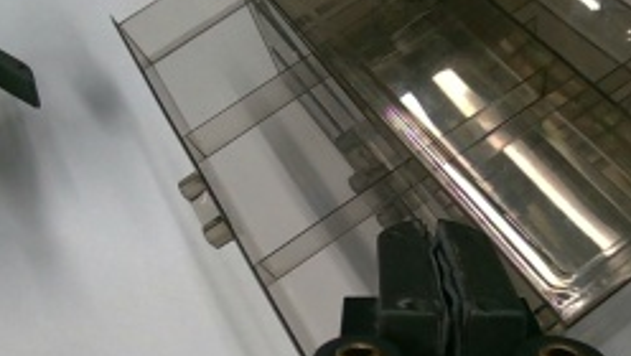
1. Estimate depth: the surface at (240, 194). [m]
Approx. 0.328 meters
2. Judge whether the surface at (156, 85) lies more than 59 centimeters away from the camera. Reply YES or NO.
NO
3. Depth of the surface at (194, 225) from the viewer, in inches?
Approx. 12.8 inches
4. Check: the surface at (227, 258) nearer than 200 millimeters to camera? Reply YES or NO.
NO
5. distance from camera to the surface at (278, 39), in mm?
Approx. 272 millimeters
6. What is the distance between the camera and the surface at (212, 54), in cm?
Approx. 29.4 centimeters
